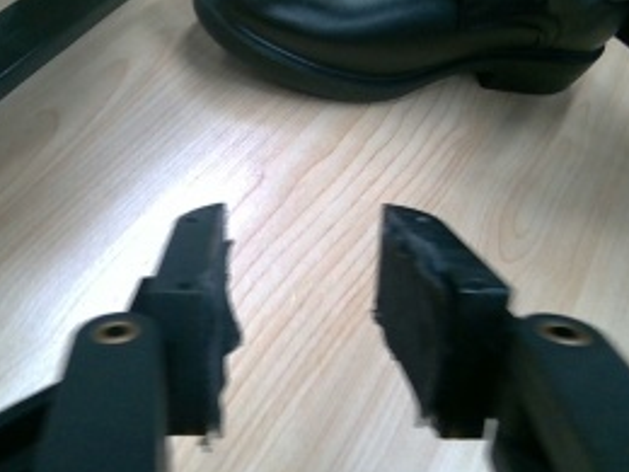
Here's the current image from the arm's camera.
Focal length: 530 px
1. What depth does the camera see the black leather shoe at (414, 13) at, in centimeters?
28.6 centimeters
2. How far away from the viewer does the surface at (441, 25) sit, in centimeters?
29.4 centimeters
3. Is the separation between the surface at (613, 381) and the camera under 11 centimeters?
yes
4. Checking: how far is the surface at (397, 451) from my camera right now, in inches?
9.0 inches
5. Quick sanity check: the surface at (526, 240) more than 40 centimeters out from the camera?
no
